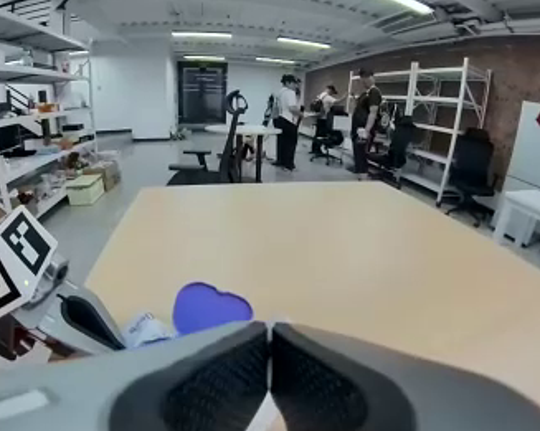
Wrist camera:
How much farther away does point [276, 170] sit than point [481, 364]?
=> Estimated 411 centimeters.
Can you tell how far point [357, 61] is from the camera?
=> It's about 530 centimeters away.
What depth would a depth sensor at the camera report for point [108, 172]?
=> I'd say 297 centimeters.
How far off is point [433, 142] from whoever took this picture?
=> 388 centimeters or so.
Tell me the distance from the viewpoint to point [476, 114].
=> I'd estimate 299 centimeters.
How far from the camera would you say point [350, 283] is?
=> 45 centimeters.
How far is point [108, 172] to point [481, 364]?
=> Roughly 374 centimeters.
